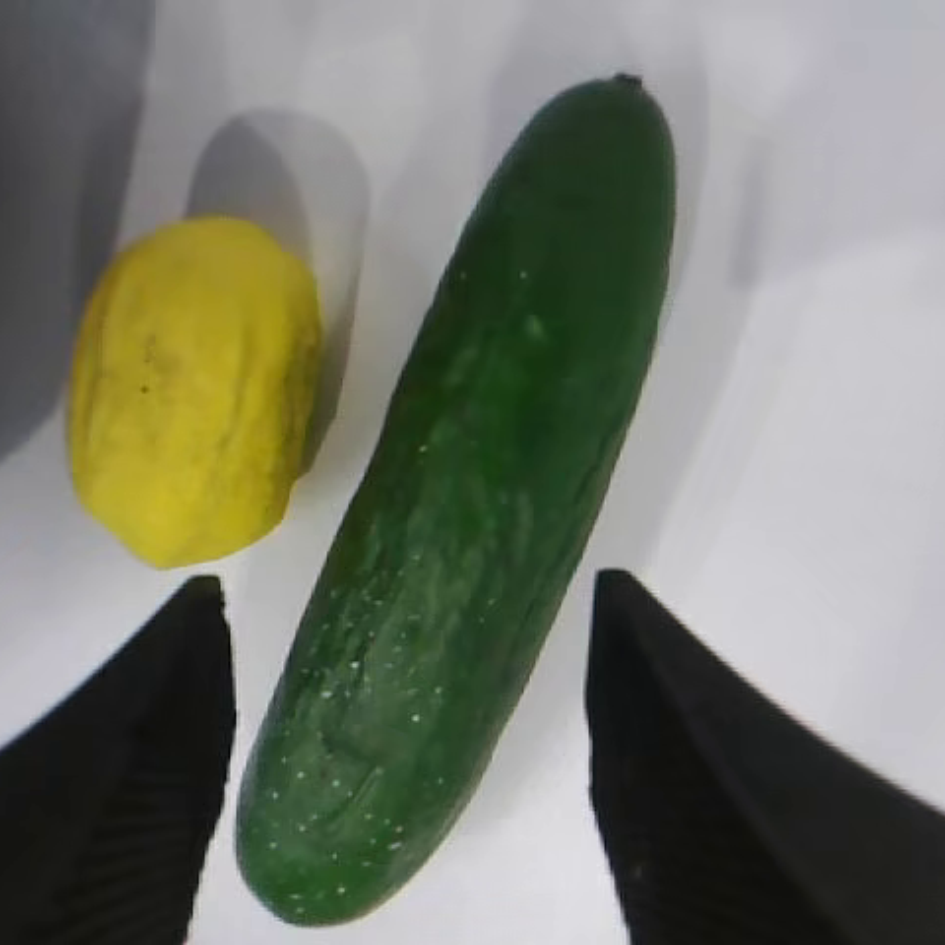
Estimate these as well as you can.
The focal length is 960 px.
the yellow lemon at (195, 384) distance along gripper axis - 8.8cm
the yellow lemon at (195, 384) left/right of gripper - left
